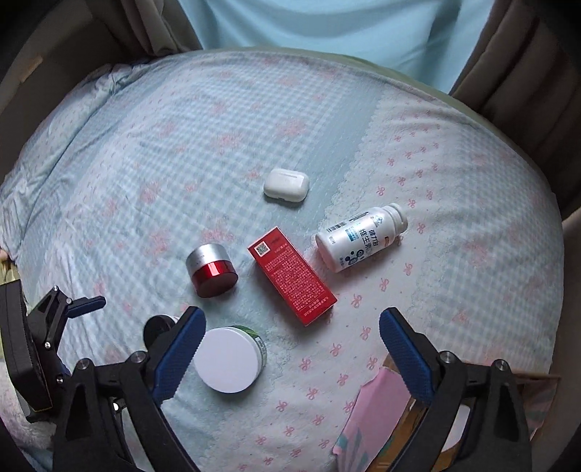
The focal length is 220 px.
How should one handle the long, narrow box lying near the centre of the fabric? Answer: Grasp it gently across its narrow width so that it is not crushed.
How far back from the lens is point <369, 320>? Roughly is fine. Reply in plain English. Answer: Point <369, 320> is at a depth of 24 cm.
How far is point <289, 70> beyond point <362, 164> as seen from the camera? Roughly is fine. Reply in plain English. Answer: Measured from the camera, point <289, 70> sits behind point <362, 164> by 9 cm.
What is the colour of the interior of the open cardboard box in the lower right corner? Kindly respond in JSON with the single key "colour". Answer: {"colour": "brown"}
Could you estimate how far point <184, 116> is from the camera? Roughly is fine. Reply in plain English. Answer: Seen from the camera, point <184, 116> lies at a depth of 37 cm.
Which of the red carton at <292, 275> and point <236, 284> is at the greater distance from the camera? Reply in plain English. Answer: As for the red carton at <292, 275> and point <236, 284>, the farther away is point <236, 284>.
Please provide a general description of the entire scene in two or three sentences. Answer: Several small items, including boxes, bottles and rounded containers, are spread across a patterned fabric surface. Black gripper parts are visible along the lower part of the view, and an open cardboard box stands in the lower right corner. Draped fabric hangs in the background.
